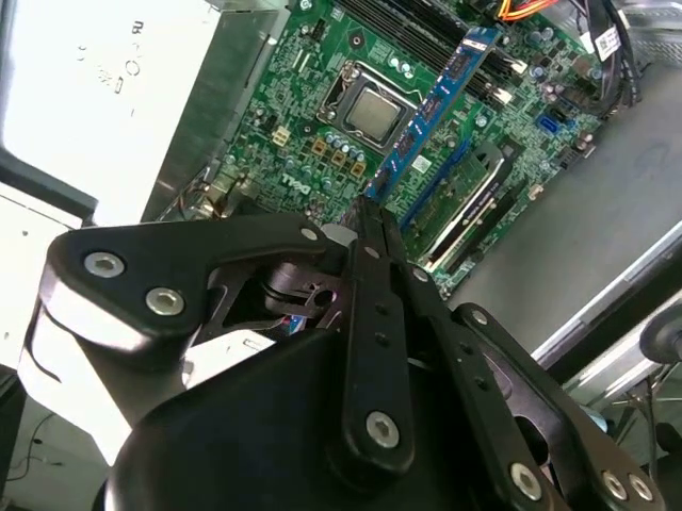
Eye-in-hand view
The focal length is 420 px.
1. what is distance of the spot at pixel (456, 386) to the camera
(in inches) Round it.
3
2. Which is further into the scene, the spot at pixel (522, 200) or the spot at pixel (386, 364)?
spot at pixel (522, 200)
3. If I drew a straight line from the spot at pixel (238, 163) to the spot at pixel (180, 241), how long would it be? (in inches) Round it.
11
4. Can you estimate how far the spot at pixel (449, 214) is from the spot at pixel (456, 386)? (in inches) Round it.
9
